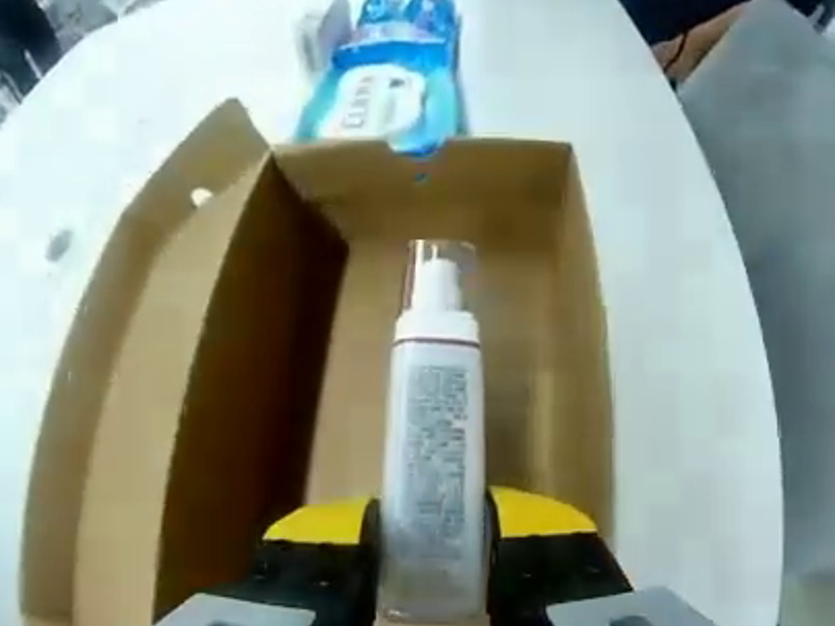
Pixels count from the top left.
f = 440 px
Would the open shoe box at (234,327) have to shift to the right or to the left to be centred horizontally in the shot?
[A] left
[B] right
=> B
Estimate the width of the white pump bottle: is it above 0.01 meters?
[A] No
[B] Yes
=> B
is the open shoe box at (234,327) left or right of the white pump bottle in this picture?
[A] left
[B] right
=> A
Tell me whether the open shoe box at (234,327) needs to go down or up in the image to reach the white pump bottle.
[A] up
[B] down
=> B
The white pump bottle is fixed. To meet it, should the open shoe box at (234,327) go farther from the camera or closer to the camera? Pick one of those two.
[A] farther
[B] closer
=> B
